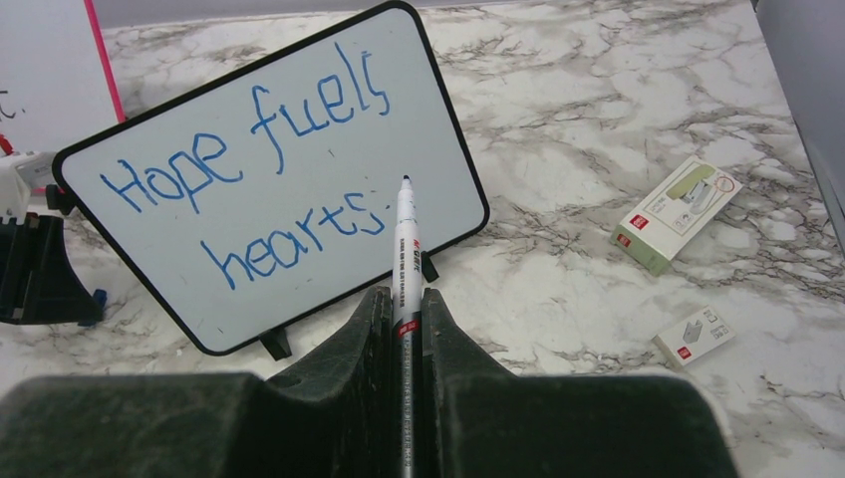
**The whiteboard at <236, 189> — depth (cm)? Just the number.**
34.7

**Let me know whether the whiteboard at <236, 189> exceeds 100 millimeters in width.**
yep

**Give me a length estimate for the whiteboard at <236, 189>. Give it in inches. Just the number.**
11.6

